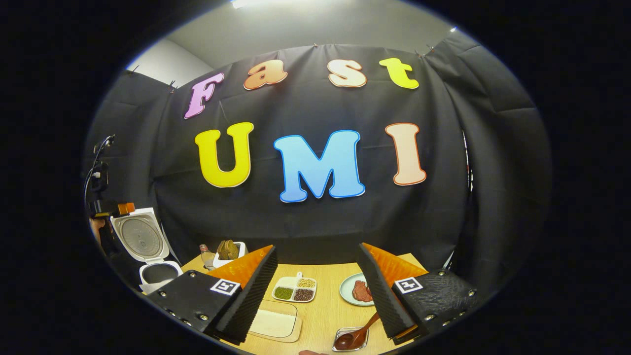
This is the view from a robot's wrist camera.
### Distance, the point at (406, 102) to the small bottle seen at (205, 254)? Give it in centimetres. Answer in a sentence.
A straight line from the point at (406, 102) to the small bottle seen at (205, 254) would be 119.4cm long.

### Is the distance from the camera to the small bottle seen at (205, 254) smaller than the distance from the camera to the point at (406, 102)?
yes

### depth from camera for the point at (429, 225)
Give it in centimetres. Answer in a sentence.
The point at (429, 225) has a depth from the camera of 60.3cm.

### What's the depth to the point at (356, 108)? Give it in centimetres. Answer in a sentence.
From where the picture was taken, the point at (356, 108) is about 63.7cm away.

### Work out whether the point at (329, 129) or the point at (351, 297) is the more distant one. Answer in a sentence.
Measured from the camera, the farther of the point at (329, 129) and the point at (351, 297) is the point at (329, 129).

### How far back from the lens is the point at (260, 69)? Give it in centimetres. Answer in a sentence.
Relative to the camera, the point at (260, 69) sits at a depth of 65.3cm.

